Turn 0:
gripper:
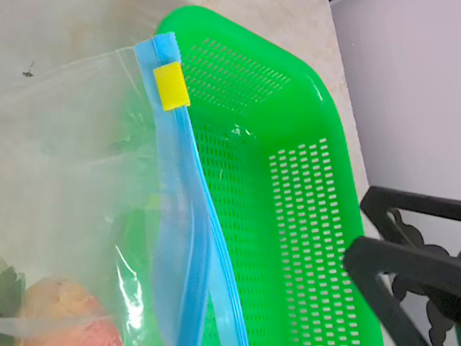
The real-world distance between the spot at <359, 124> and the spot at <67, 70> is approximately 59.6 centimetres.
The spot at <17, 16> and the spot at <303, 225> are 34.6 centimetres apart.
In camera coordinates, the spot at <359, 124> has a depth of 86.0 centimetres.
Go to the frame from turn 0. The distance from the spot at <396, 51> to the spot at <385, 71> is 3.4 centimetres.
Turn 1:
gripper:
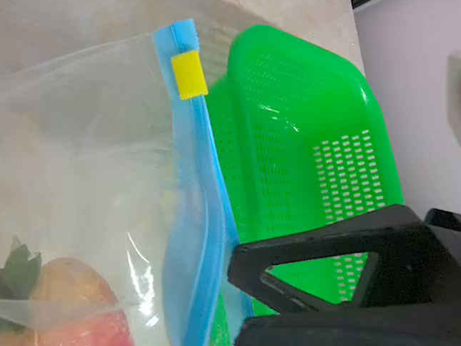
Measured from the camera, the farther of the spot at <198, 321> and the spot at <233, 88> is the spot at <233, 88>.
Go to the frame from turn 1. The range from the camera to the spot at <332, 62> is 51.4 centimetres.
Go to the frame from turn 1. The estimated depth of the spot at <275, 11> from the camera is 64.3 centimetres.
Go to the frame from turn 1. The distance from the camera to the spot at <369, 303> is 21.5 centimetres.
